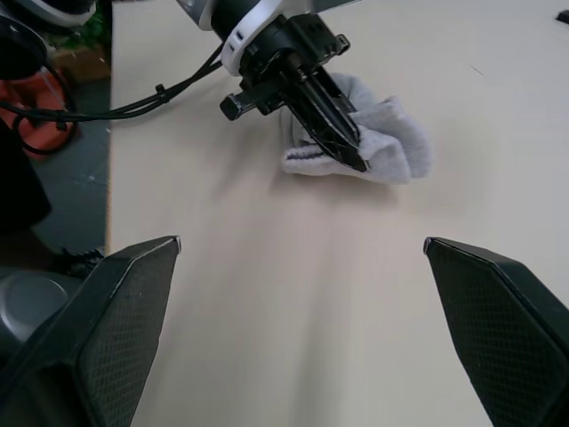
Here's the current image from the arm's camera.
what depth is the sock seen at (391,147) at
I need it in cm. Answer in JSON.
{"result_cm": 22.9}

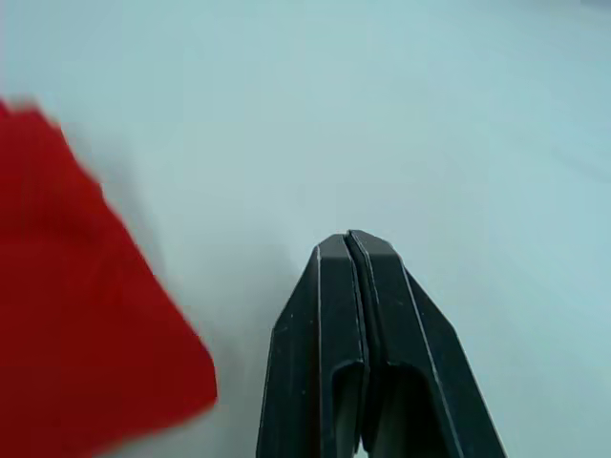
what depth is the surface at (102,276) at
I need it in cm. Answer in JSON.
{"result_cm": 11.1}

